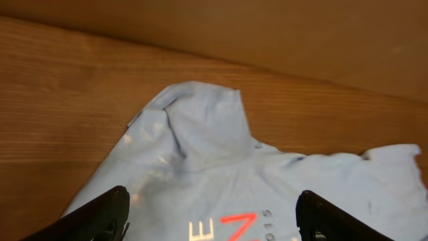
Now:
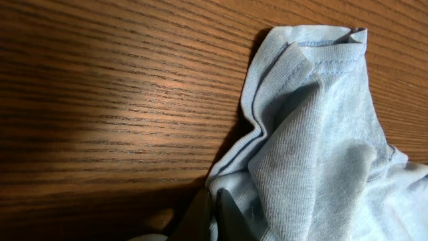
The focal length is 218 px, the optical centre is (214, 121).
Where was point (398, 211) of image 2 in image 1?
[286, 180]
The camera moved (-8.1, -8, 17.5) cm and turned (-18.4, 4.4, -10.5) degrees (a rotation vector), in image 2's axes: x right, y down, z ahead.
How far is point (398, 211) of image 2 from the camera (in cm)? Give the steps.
Same point in image 1: (286, 180)
Lens distortion: small
With the camera's turn undone = (286, 180) rotated by (18.4, -4.4, 10.5) degrees = (260, 118)
Parallax in x = 260 - 398 = -138 px
Pixels from centre = 260 - 214 = 46 px
Depth = (focal length · move right - pixels from centre · move ahead) / parallax = (218 · (-8.1) - 46 · 17.5) / (-138) = (-1765.8 - 805) / (-138) = -2570.8 / (-138) = 18.6 cm
